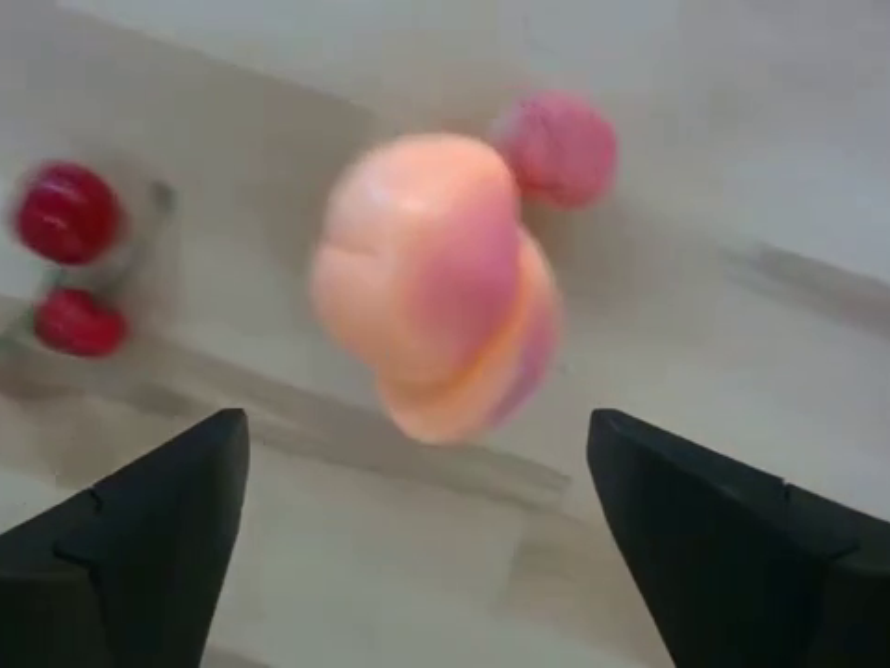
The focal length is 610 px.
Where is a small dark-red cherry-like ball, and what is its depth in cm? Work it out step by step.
Location: (71, 210)
Edges: (51, 261), (88, 169)
Apparent span = sqrt((88 - 51)^2 + (261 - 169)^2) = 99 px
True span ≈ 2.3 cm
Depth = focal length * true span / apparent span = 610 * 2.3 / 99 = 14.2 cm
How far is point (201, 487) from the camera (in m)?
0.082
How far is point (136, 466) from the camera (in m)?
0.080
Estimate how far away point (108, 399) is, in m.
0.172
